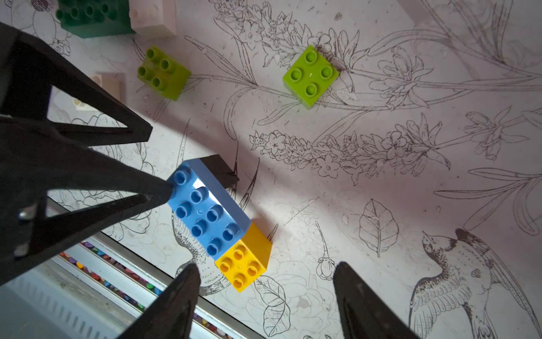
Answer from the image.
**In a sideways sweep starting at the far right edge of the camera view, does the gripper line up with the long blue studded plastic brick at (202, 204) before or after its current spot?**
after

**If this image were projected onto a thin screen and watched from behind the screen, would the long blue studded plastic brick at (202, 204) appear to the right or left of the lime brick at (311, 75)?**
right

